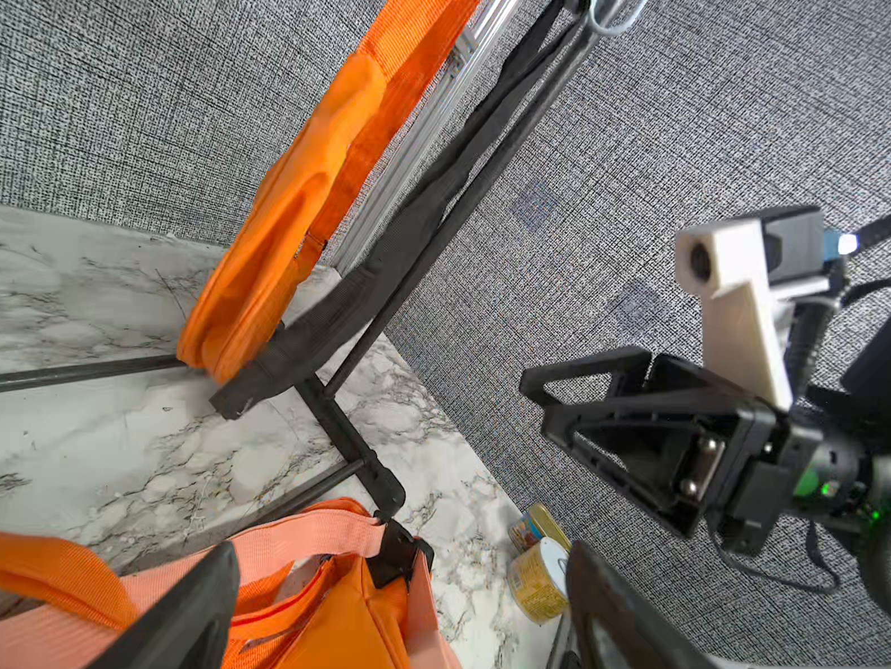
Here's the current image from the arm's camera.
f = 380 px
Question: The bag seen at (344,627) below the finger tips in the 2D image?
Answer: yes

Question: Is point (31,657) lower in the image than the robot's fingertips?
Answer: yes

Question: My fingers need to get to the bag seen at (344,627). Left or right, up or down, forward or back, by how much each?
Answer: left by 1.5 inches, down by 8.2 inches and forward by 3.8 inches

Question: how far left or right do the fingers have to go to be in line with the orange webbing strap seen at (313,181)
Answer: left by 2.1 inches

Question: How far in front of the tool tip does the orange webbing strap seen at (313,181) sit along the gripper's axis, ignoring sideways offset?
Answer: 8.3 inches

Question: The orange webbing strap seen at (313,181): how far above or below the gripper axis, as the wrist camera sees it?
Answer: up by 2.6 inches

